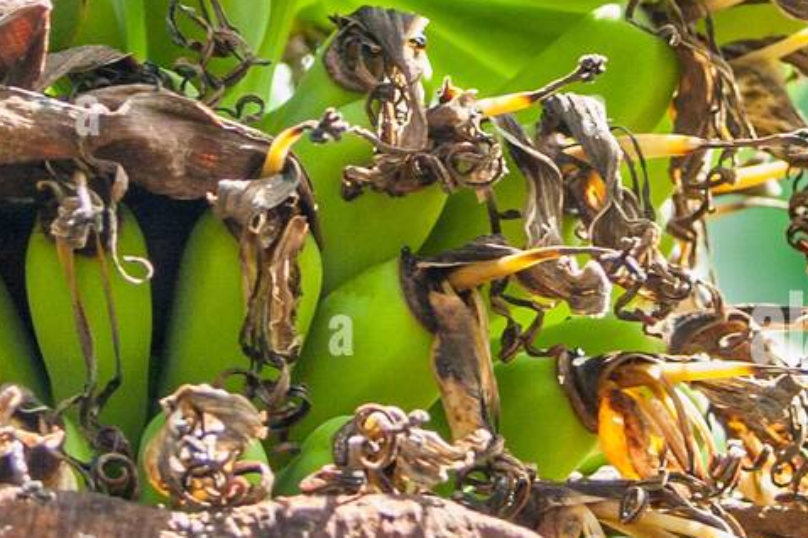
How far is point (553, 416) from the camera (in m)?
1.807
